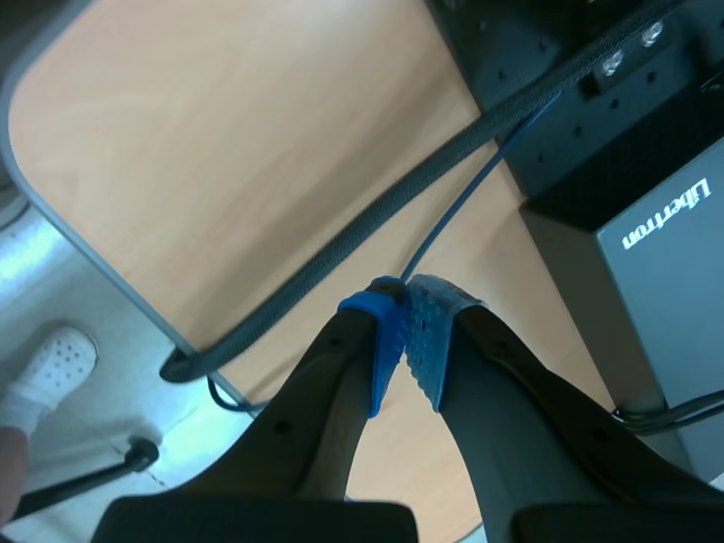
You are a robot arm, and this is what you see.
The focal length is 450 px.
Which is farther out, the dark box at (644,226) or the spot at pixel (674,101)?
spot at pixel (674,101)

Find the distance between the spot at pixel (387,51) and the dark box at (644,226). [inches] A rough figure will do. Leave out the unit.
7

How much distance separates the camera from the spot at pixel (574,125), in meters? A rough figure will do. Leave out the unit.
0.29

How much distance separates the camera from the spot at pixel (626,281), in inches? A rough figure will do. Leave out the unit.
10

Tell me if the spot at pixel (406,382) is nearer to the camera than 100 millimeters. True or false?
False

